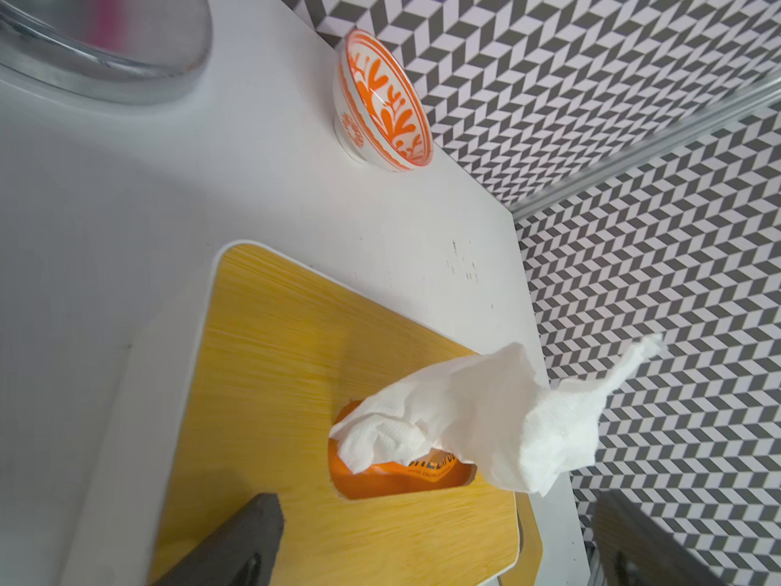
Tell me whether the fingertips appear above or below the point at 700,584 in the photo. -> In the photo, the fingertips are above the point at 700,584.
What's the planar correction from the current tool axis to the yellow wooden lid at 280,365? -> Go 4.9 cm left and 2.2 cm up.
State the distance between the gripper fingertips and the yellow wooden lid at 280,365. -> 6.2 cm in a straight line.
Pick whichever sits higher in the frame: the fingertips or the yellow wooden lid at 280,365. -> In the frame, the yellow wooden lid at 280,365 appears higher than the fingertips.
